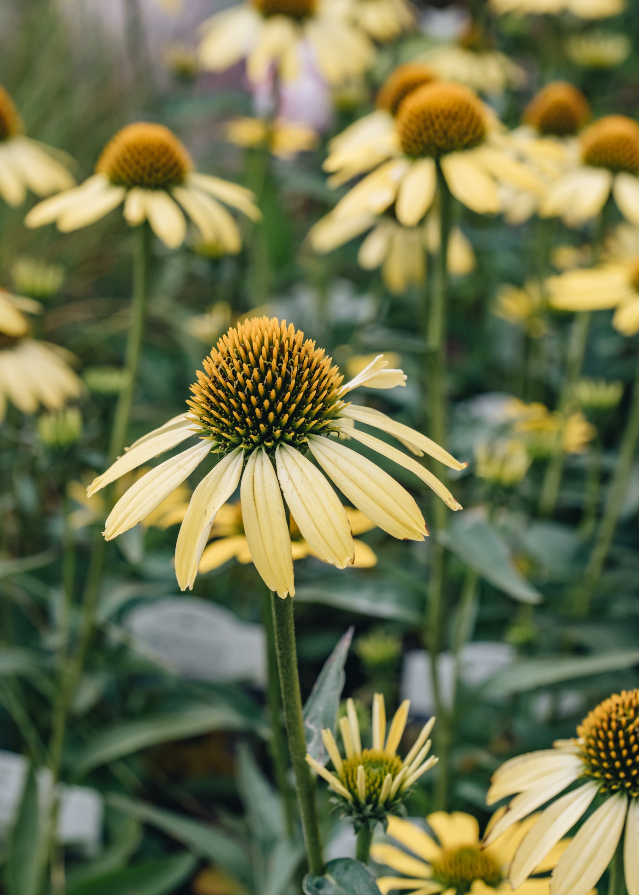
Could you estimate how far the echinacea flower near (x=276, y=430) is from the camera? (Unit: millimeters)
277 millimetres.

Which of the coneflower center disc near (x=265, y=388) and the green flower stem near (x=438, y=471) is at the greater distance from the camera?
The green flower stem.

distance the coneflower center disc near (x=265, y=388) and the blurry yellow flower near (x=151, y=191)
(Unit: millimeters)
163 millimetres.

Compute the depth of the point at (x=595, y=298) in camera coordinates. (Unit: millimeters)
426 millimetres.

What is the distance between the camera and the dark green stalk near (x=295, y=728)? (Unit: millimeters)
275 millimetres.

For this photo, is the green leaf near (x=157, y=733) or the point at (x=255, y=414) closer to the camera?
The point at (x=255, y=414).

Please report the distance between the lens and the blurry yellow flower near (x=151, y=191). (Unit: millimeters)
422 millimetres.

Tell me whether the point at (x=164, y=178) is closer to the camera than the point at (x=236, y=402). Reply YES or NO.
NO.

